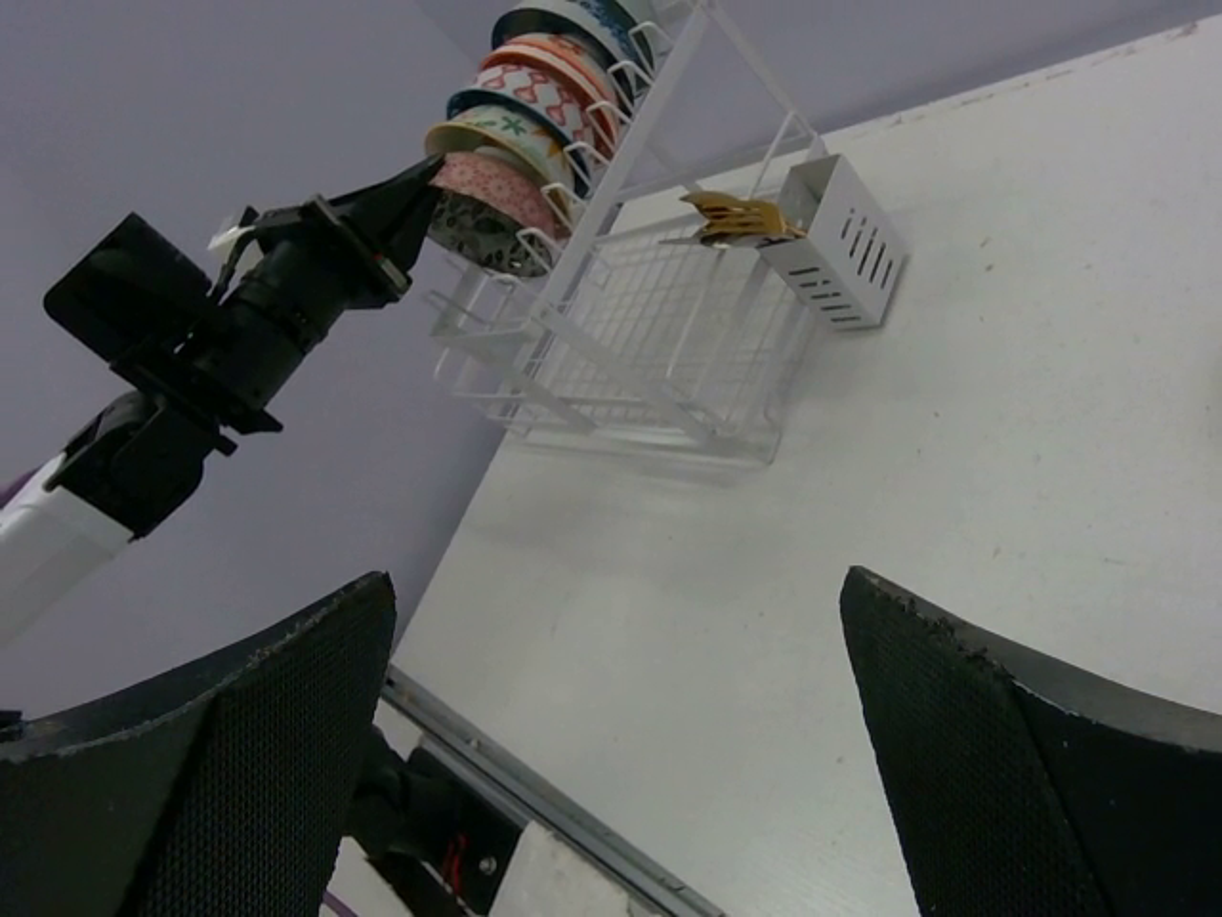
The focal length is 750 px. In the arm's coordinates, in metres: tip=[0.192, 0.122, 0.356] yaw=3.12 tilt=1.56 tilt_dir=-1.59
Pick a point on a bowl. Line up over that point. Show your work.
Bowl: pixel (489, 201)
Spot straight below the gripper: (1124, 852)
Gap right in the picture ~ -0.157 m
Gap up in the picture ~ 0.359 m
Picture right, in the arm's axes = (cos(yaw), sin(yaw)) = (cos(3.12), sin(3.12)) = (-1.000, 0.022)
Picture up, in the arm's axes = (-sin(yaw), cos(yaw)) = (-0.022, -1.000)
Move = gap right * picture right + gap up * picture up = -0.157 * (-1.000, 0.022) + 0.359 * (-0.022, -1.000) = (0.149, -0.362) m
New position = tip + move = (0.192, 0.122) + (0.149, -0.362) = (0.341, -0.240) m
Distance to move = sqrt(0.149**2 + (-0.362)**2) = 0.391 m
Lined up already (within 0.02 m)? 0.391 >= 0.02, so no
